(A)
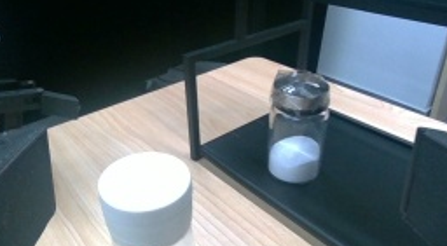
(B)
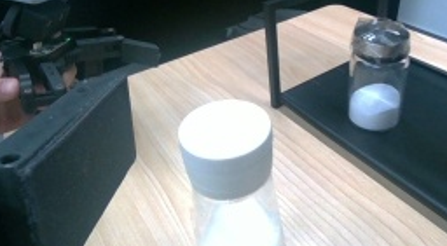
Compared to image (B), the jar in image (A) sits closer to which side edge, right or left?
Left.

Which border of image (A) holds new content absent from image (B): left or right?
Right.

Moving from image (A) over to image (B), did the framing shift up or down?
Down.

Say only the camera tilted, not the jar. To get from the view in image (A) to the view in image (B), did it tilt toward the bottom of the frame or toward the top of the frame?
Toward the bottom of the frame.

